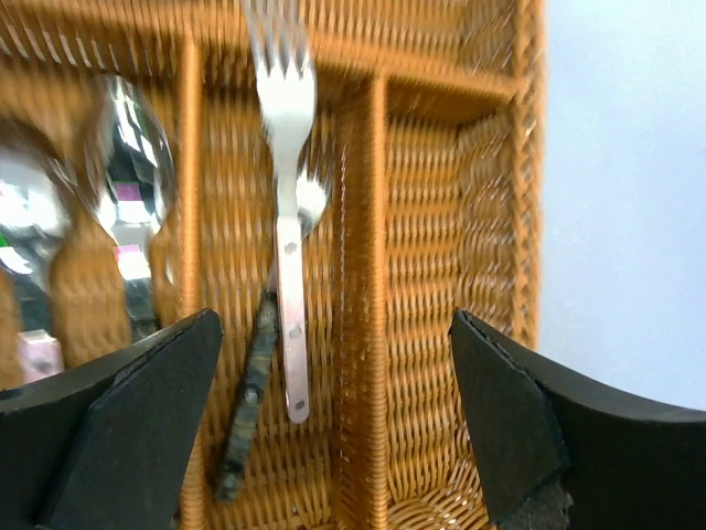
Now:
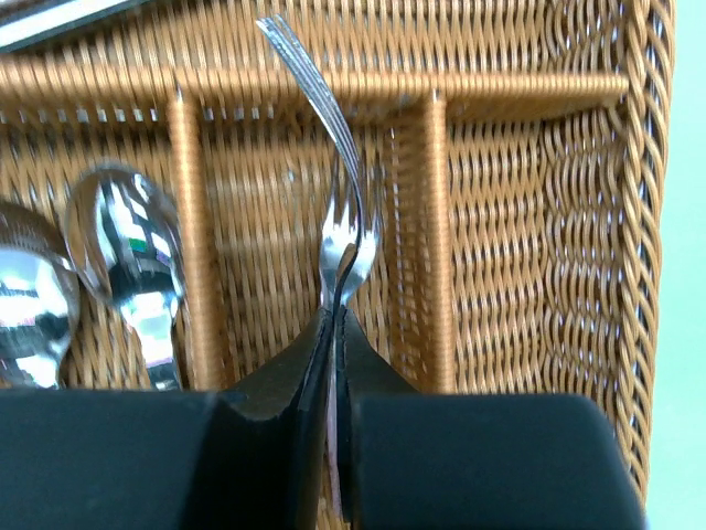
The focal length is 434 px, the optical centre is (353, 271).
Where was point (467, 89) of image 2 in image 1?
[401, 75]
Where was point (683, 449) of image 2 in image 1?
hidden
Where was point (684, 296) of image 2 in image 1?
[562, 276]
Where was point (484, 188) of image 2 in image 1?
[412, 173]
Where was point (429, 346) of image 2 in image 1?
[366, 273]
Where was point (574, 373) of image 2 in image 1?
hidden
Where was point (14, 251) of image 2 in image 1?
[17, 160]
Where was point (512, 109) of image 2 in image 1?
[435, 106]
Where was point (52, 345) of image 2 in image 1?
[40, 246]
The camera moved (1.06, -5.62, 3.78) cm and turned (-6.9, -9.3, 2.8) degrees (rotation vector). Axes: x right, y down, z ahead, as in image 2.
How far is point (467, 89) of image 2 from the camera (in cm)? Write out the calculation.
Match in image 1: (401, 75)
Lens distortion: small
With the camera's turn undone = (401, 75) rotated by (6.9, 9.3, -2.8) degrees = (468, -4)
Parallax in y = -4 - 89 = -93 px
Pixels from centre = -4 - 271 = -275 px
Depth = (focal length * move down - pixels from centre * move ahead) / parallax = (434 * (-5.62) - (-275) * 3.78) / (-93) = (-2439.08 - (-1039.5)) / (-93) = -1399.58 / (-93) = 15.0 cm
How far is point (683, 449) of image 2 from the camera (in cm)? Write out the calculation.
Match in image 1: hidden, so can't triangulate
Estimated depth: about 26.0 cm
